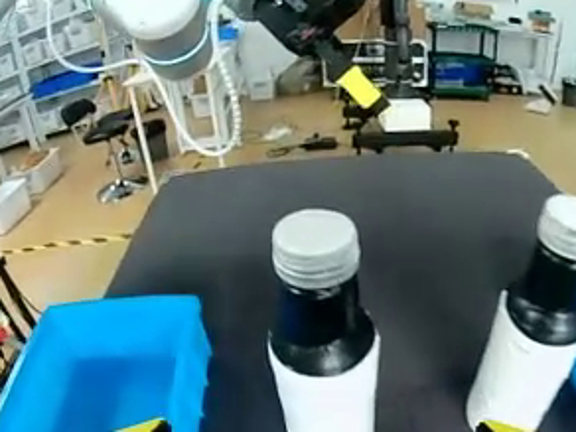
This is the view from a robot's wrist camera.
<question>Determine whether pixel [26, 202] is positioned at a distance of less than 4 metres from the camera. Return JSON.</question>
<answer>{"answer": true}</answer>
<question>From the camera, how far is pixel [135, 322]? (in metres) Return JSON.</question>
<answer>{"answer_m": 0.36}</answer>
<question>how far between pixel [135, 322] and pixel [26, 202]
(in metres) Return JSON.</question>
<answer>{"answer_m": 2.81}</answer>
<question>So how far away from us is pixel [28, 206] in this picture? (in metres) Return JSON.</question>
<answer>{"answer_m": 2.58}</answer>
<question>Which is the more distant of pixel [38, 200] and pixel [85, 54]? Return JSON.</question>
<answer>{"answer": "pixel [85, 54]"}</answer>
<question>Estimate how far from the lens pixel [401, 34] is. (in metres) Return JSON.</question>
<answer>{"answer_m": 2.32}</answer>
